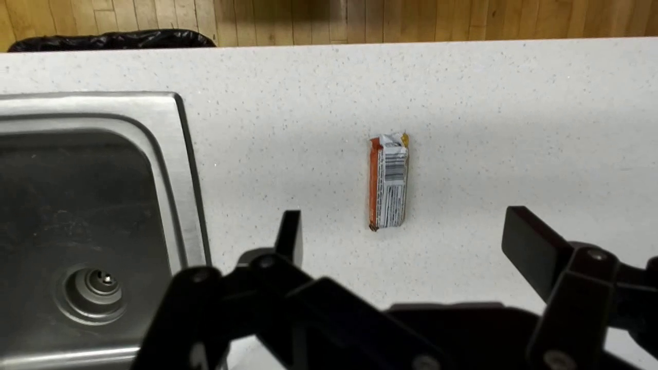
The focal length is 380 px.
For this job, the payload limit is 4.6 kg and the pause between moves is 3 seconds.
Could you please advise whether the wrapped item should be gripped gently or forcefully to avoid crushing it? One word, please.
Gently
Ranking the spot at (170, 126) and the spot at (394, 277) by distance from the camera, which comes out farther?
the spot at (394, 277)
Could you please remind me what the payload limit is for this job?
The payload limit for this job is 4.6 kg.
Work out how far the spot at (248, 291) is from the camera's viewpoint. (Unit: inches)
4.4 inches
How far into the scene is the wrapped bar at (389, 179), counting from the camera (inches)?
16.9 inches
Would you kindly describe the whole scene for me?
A small wrapped item with a barcode lies on a pale speckled countertop, with a metal sink to the left. Dark gripper parts are visible along the bottom, and a wooden floor shows along the top edge beside some black plastic.
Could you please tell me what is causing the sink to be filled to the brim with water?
The sink isn't filled with water.
